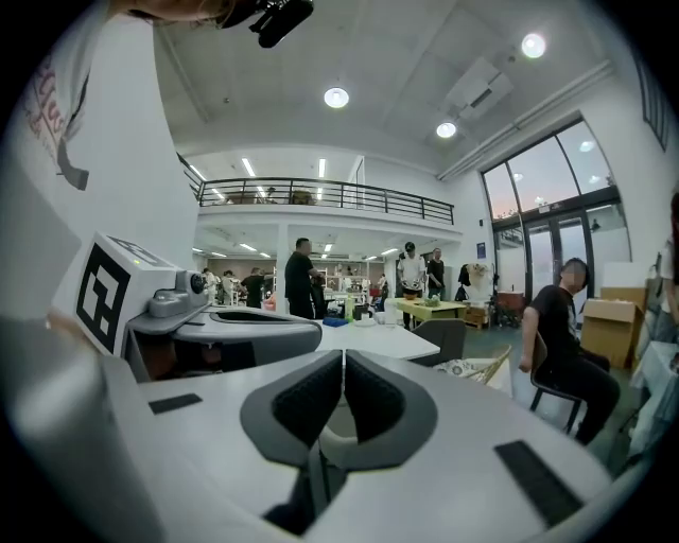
The depth of the spot at pixel (284, 158) is 4.9 m.
The distance from the camera to the spot at pixel (233, 171) is 5.2 m.
In camera coordinates, the spot at pixel (245, 157) has a depth of 4.6 m.
From the spot at pixel (413, 162) to the spot at pixel (412, 231) it is 2.5 m.
The range from the camera to the spot at pixel (357, 310) is 1.2 m.
